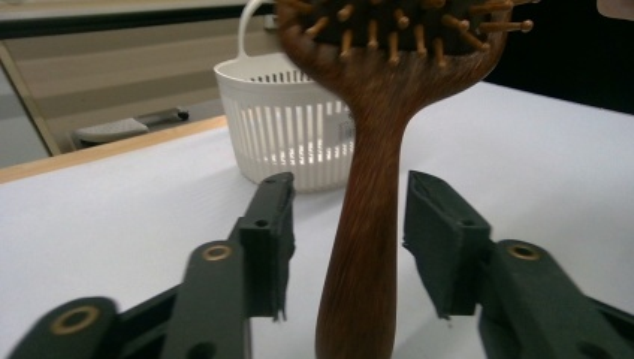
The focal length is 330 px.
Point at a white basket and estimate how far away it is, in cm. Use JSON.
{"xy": [292, 124], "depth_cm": 25.6}
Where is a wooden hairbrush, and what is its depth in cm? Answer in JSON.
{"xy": [395, 53], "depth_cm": 9.1}
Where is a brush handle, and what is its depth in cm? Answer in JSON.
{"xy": [358, 308], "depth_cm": 9.1}
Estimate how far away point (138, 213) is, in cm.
27.7
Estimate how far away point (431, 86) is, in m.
0.10
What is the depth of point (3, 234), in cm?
25.7
